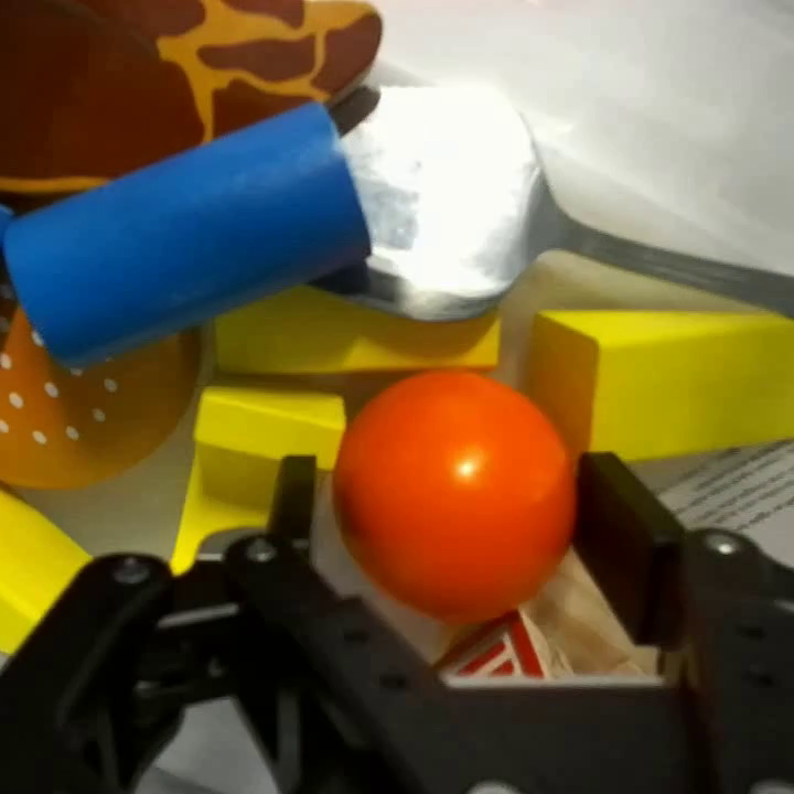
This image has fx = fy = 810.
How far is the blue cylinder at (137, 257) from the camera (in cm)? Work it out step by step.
Actual size ≈ 5.7 cm
Endpoints: (21, 302), (350, 176)
Size in pixels = √((350 - 21)² + (302 - 176)²) = 352 px
Depth = focal length × actual size / size in pixels = 810 × 5.7 / 352 = 13.1 cm
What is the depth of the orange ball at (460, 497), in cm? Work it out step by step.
Actual size ≈ 4.8 cm
Endpoints: (358, 416), (552, 571)
Size in pixels = √((552 - 358)² + (571 - 416)²) = 248 px
Depth = focal length × actual size / size in pixels = 810 × 4.8 / 248 = 15.7 cm
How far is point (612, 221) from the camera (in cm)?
17.8
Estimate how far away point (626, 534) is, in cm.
14.2
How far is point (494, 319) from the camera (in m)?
0.17
